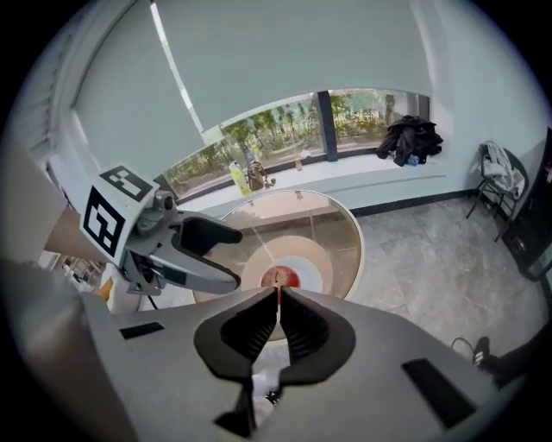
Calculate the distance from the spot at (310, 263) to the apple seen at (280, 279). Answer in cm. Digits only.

11.3

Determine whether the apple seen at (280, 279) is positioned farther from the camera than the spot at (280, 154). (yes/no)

no

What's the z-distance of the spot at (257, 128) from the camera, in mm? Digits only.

903

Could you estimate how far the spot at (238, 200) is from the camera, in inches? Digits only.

36.4

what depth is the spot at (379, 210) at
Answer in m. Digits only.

0.919

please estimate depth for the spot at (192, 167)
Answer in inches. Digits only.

44.7

